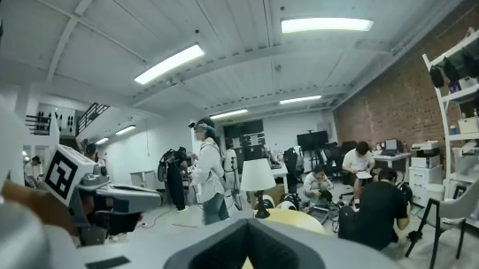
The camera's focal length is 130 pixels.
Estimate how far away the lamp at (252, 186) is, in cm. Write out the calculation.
Physical size ≈ 15.6 cm
Edge pixels: (241, 185), (267, 189)
Apparent size = √((267 - 241)² + (189 - 185)²) = 26 px
Distance = focal length · physical size / apparent size = 130 · 15.6 / 26 = 78.0 cm
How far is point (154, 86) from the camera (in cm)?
253.0
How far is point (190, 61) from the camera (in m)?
2.087
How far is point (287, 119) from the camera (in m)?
5.275
